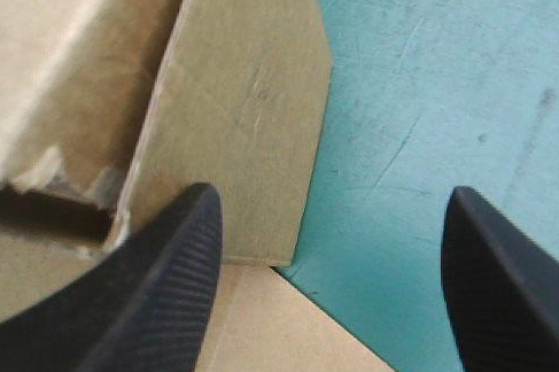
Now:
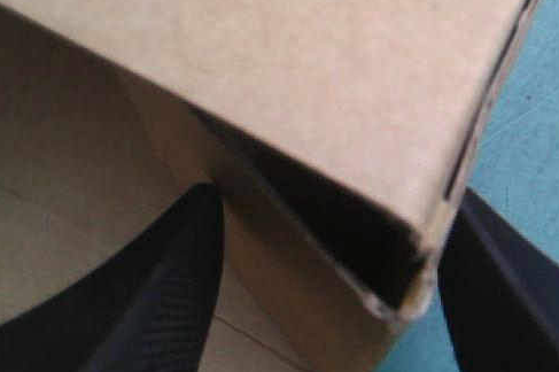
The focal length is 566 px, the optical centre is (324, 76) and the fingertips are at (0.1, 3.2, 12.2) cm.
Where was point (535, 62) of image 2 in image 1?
out of view
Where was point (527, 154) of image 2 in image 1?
[371, 3]
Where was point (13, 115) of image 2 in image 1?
out of view
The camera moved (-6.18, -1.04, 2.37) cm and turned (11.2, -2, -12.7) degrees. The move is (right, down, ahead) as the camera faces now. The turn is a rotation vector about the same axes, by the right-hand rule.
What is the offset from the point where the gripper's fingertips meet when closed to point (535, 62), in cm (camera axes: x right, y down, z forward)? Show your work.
Same point in image 1: out of view, so can't triangulate
Estimated depth ≈ 30.0 cm
Right of the camera = (x - centre x) * depth / focal length = (535 - 324) * 30.0 / 566 = 11.2 cm
Down from the camera = (y - centre y) * depth / focal length = (62 - 76) * 30.0 / 566 = -0.7 cm
Offset = (right, down, depth) - fingertips = (11.2, -0.7, 30.0) - (0.1, 3.2, 12.2) = (11.1, -3.9, 17.8) cm
Between the fingers? no
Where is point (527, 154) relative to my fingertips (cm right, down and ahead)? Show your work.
Same point in image 1: (371, 3)
Lens distortion: small
With the camera's turn undone = (371, 3) rotated by (-11.2, 2, 12.7) degrees = (393, 127)
Disparity in x = 393 - 527 = -134 px
Pixels from centre = 393 - 324 = 69 px
Depth = (focal length * move right - pixels from centre * move ahead) / disparity = (566 * (-6.18) - 69 * 2.37) / (-134) = (-3497.88 - 163.53) / (-134) = -3661.41 / (-134) = 27.3 cm
Right of the camera = (x - centre x) * depth / focal length = (527 - 324) * 27.3 / 566 = 9.8 cm
Down from the camera = (y - centre y) * depth / focal length = (154 - 76) * 27.3 / 566 = 3.8 cm
Offset = (right, down, depth) - fingertips = (9.8, 3.8, 27.3) - (0.1, 3.2, 12.2) = (9.7, 0.6, 15.1) cm
Between the fingers? no
